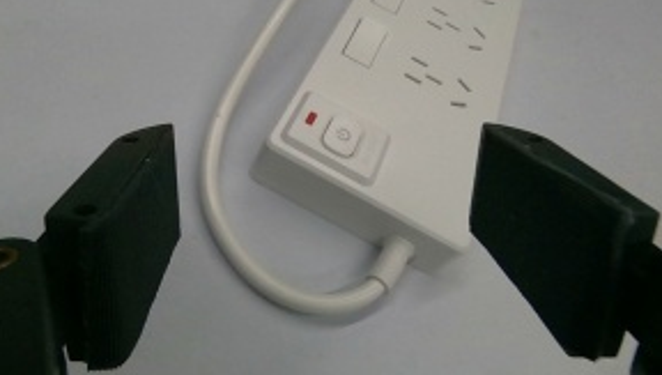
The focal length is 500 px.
how far is the spot at x=529, y=175 from the spot at x=513, y=249 in real life
Report lengths in millimeters. No need to be exact.
15
What is the depth value of the spot at x=426, y=235 in millimeters? No need to be exact.
190
How far does the camera sit from the spot at x=614, y=60 in millimeters? No need to be exact.
335
